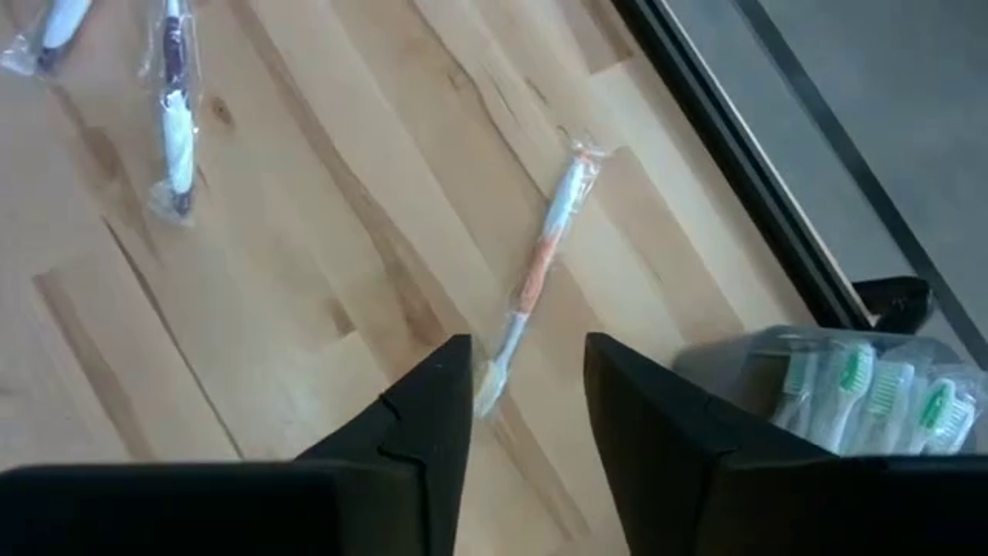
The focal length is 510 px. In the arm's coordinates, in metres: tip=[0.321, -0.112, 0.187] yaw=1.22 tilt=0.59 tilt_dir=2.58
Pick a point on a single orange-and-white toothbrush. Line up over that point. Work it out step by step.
Single orange-and-white toothbrush: pixel (539, 271)
Going straight down, the gripper lands at: (462, 374)
Gap right in the picture ≈ 0.046 m
Gap up in the picture ≈ 0.064 m
Picture right, in the arm's axes = (cos(yaw), sin(yaw)) = (cos(1.22), sin(1.22)) = (0.344, 0.939)
Picture up, in the arm's axes = (-sin(yaw), cos(yaw)) = (-0.939, 0.344)
Move = gap right · picture right + gap up · picture up = 0.046 · (0.344, 0.939) + 0.064 · (-0.939, 0.344) = (-0.044, 0.065) m
Target = tip + move = (0.321, -0.112) + (-0.044, 0.065) = (0.277, -0.047) m
Length of the move = √((-0.044)² + 0.065²) = 0.078 m
Lined up already (within 0.02 m)? 0.078 ≥ 0.02, so no
